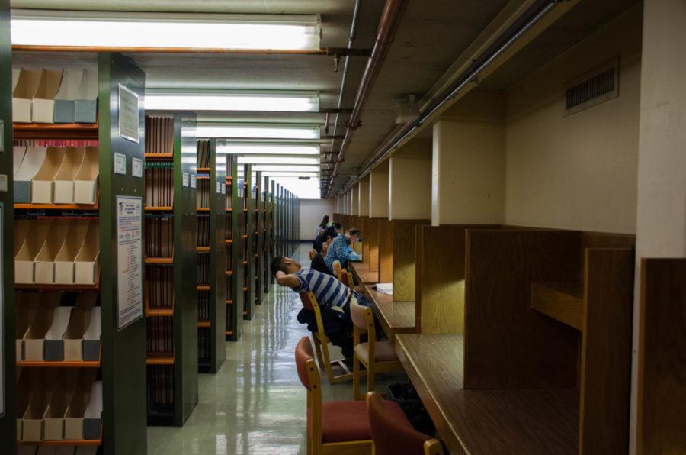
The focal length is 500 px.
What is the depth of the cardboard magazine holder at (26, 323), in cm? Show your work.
Opposite edges: (25, 291), (23, 360)
Real span ~ 38.5 cm
Span in the image = sqrt((25 - 23)**2 + (360 - 291)**2) = 69 px
Depth = focal length * real span / span in the image = 500 * 38.5 / 69 = 279.0 cm
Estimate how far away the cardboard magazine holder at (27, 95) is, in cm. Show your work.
Opposite edges: (30, 69), (18, 122)
Real span ~ 30.4 cm
Span in the image = sqrt((30 - 18)**2 + (122 - 69)**2) = 54 px
Depth = focal length * real span / span in the image = 500 * 30.4 / 54 = 281.5 cm
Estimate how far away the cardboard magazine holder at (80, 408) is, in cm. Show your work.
Opposite edges: (86, 369), (72, 440)
Real span ~ 41.0 cm
Span in the image = sqrt((86 - 72)**2 + (440 - 369)**2) = 72 px
Depth = focal length * real span / span in the image = 500 * 41.0 / 72 = 284.7 cm
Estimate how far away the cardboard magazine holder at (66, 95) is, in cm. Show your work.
Opposite edges: (72, 68), (63, 123)
Real span ~ 30.7 cm
Span in the image = sqrt((72 - 63)**2 + (123 - 68)**2) = 56 px
Depth = focal length * real span / span in the image = 500 * 30.7 / 56 = 274.1 cm
